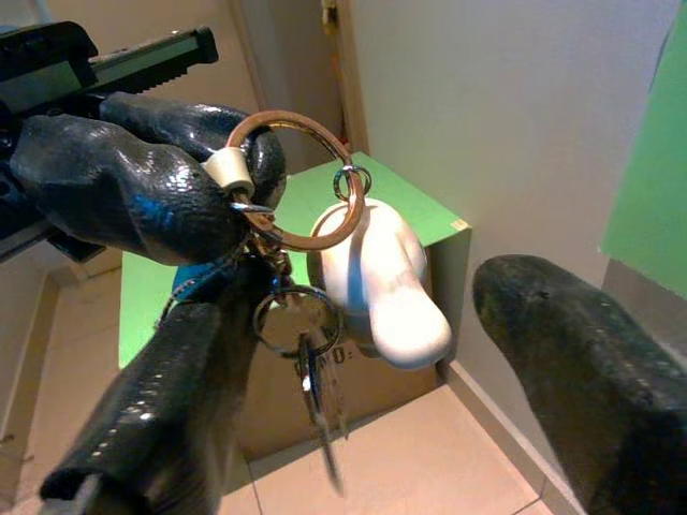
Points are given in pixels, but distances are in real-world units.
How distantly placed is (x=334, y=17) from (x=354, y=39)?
1.306ft

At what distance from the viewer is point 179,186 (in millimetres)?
73

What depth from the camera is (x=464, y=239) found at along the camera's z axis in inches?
32.01

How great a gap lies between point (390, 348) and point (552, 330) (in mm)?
34

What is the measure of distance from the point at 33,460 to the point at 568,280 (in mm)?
1470

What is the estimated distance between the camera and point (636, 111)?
416mm

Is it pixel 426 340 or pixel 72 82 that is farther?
pixel 72 82

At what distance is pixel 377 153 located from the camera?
3.369 ft

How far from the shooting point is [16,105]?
0.367 ft

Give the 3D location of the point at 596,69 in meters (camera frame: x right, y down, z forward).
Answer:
(0.271, -0.191, 0.443)

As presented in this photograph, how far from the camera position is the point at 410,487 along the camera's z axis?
2.968 ft

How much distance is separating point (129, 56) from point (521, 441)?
3.097ft

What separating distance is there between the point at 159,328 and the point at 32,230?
66 millimetres

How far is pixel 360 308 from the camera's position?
0.333 feet

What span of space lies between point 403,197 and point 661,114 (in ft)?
1.817

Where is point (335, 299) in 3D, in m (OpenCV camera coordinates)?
(0.000, 0.011, 0.104)

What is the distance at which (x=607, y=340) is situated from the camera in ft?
0.211

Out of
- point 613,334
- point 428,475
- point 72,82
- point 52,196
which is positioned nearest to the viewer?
point 613,334

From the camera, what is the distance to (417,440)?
96.9 cm

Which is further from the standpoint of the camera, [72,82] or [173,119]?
[72,82]

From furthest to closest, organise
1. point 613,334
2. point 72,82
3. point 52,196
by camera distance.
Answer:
point 72,82 > point 52,196 > point 613,334

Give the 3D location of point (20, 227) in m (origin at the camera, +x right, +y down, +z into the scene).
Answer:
(-0.082, -0.007, 0.114)

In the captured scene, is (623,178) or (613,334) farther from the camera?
(623,178)
